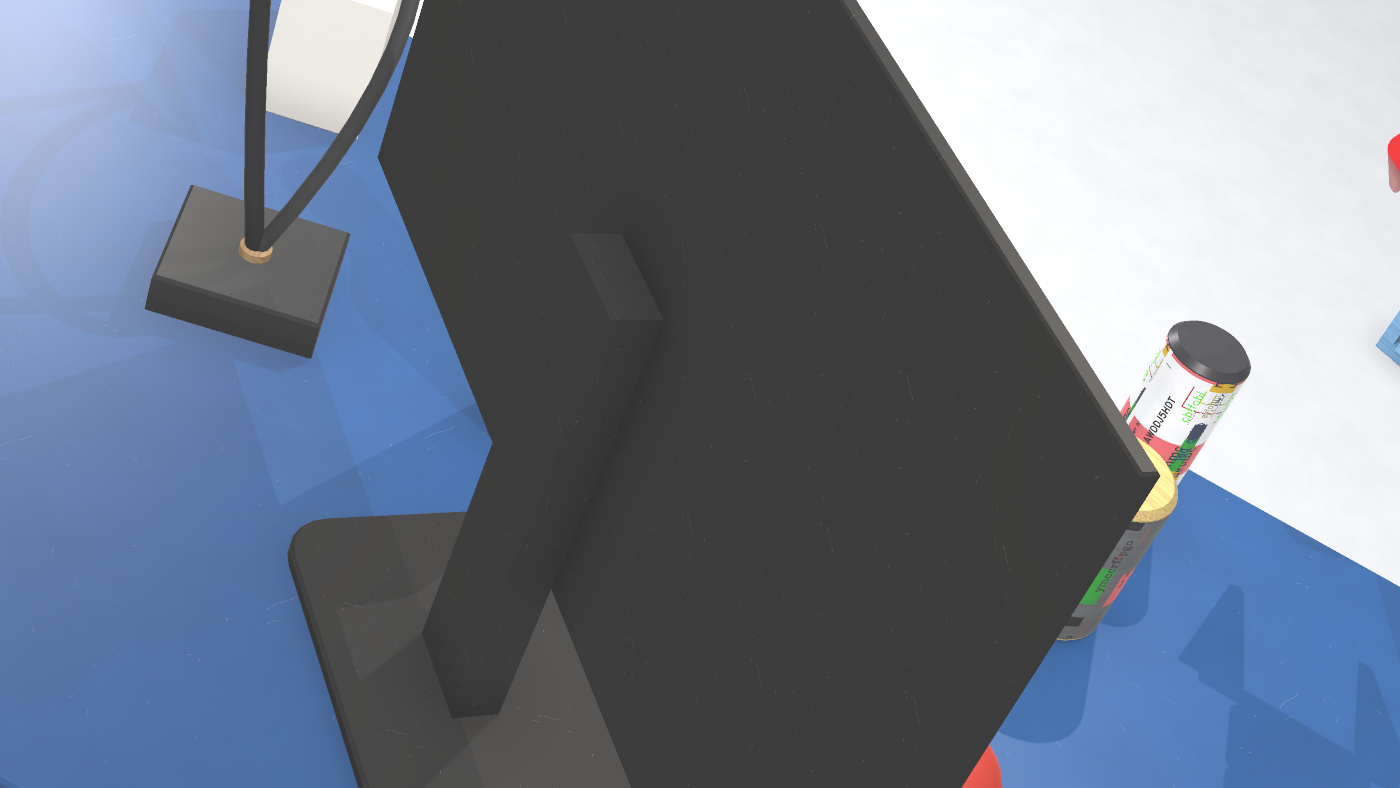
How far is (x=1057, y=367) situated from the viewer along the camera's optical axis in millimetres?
756

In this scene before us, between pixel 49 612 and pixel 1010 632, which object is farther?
pixel 49 612

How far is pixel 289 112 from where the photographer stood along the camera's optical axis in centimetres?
147.6

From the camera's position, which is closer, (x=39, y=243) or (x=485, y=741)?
(x=485, y=741)

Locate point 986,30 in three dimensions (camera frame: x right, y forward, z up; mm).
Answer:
(377, 3087, 478)

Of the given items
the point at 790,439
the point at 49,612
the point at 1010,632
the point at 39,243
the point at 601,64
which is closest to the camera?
the point at 1010,632

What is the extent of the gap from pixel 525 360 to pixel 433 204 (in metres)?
0.20

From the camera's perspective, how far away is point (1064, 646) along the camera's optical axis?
4.450 ft

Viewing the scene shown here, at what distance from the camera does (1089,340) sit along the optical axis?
265.0 cm

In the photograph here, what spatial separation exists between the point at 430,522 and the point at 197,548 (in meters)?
0.12

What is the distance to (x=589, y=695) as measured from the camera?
1.20 metres

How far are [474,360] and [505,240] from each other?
2.86 inches

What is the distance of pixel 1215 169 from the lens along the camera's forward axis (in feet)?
9.90

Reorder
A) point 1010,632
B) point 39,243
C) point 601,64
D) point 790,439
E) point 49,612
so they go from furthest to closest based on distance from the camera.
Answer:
point 39,243 → point 49,612 → point 601,64 → point 790,439 → point 1010,632

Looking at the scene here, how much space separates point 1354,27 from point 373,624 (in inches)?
102.51

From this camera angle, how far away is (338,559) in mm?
1211

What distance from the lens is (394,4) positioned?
142.9cm

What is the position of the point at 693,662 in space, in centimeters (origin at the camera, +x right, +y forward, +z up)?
(-0.3, 98.6, -11.3)

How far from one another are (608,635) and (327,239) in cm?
40.5

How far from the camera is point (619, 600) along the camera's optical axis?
1048 mm

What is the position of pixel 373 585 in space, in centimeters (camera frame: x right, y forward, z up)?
(-16.8, 120.6, -9.8)

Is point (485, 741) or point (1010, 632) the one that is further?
point (485, 741)

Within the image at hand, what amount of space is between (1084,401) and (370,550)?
567mm
